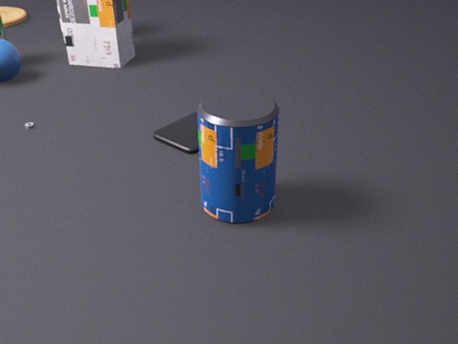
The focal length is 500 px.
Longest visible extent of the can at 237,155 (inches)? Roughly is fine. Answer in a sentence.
I'd say 5 in.
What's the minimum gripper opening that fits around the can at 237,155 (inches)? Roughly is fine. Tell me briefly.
3 in, roughly.
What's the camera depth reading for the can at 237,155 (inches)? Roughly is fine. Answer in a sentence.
That's 17 in.
